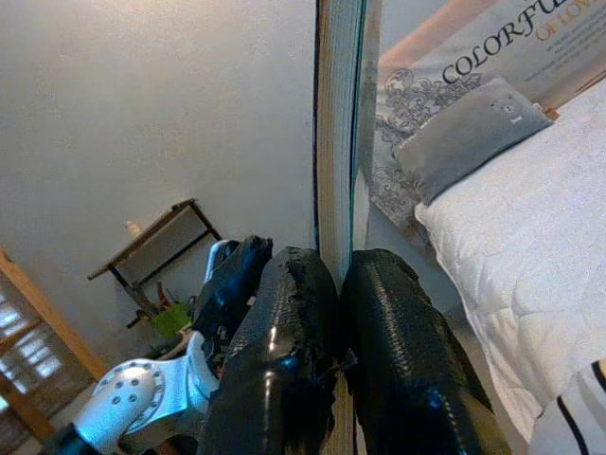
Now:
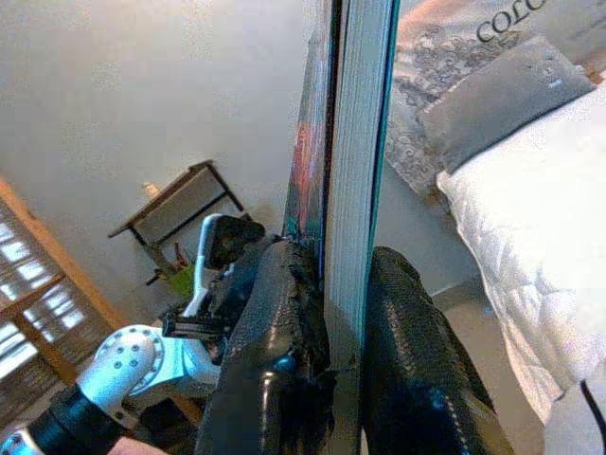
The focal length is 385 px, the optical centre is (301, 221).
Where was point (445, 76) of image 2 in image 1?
[416, 114]
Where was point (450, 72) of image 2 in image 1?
[420, 111]
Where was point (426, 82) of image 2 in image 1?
[399, 121]
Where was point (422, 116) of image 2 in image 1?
[397, 151]
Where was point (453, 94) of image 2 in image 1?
[424, 130]
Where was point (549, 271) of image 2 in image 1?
[523, 293]
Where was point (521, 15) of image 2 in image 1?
[480, 59]
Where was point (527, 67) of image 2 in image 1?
[490, 105]
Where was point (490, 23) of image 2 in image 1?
[453, 66]
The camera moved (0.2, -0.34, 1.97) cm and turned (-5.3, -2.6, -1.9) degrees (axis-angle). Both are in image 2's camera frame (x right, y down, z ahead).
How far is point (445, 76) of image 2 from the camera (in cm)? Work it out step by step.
In image 1: (416, 114)
Lens distortion: small
With the camera's turn undone = (416, 114) rotated by (5.3, 2.6, 1.9) degrees = (443, 77)
Disparity in x = 443 - 445 = -2 px, too small to triangulate
Estimated depth: about 124.3 cm
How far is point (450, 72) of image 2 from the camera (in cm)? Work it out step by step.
In image 1: (420, 111)
Lens distortion: small
With the camera's turn undone = (420, 111) rotated by (5.3, 2.6, 1.9) degrees = (448, 74)
Disparity in x = 448 - 450 = -2 px, too small to triangulate
Estimated depth: about 123.6 cm
